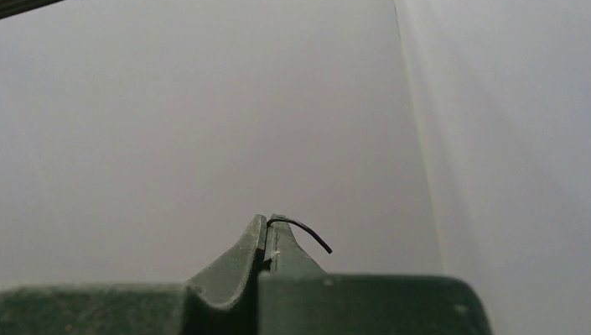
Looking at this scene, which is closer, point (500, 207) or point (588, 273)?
point (588, 273)

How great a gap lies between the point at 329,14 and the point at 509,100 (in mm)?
444

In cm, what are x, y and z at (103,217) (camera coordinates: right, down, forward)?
(-42.9, 11.1, 79.6)

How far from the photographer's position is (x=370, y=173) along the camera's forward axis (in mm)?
795

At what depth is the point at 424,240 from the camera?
82.8 centimetres

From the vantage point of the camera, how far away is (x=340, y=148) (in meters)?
0.783

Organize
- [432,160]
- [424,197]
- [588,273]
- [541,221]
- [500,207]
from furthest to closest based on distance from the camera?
1. [424,197]
2. [432,160]
3. [500,207]
4. [541,221]
5. [588,273]

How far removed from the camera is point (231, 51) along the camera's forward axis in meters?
0.741

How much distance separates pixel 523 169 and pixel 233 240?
0.596m

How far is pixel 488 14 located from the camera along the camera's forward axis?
37.5cm

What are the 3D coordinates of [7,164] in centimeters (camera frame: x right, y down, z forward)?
(-62.4, -0.7, 76.7)

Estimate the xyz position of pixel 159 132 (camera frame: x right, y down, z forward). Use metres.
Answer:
(-0.288, -0.074, 0.767)

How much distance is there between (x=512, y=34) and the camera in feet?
1.126

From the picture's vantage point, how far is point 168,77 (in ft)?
2.452

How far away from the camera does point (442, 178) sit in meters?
0.690

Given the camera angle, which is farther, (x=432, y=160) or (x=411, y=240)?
(x=411, y=240)

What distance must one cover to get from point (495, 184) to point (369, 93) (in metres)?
0.354

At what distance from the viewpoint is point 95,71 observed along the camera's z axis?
2.429ft

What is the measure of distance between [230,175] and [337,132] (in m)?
0.248

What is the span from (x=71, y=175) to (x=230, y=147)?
1.159 ft

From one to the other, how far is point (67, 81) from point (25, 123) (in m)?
0.132

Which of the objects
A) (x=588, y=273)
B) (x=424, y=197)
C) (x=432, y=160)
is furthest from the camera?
(x=424, y=197)

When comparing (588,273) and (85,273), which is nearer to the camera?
(588,273)
